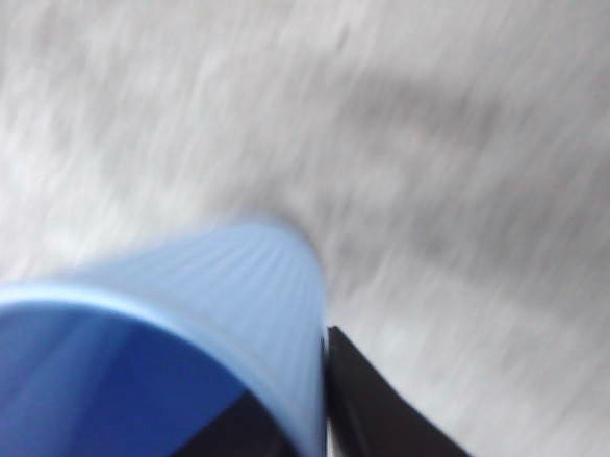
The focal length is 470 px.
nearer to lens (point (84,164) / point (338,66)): Point (338,66)
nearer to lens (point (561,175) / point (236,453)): Point (236,453)
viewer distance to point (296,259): 0.167 meters
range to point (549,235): 0.146 meters
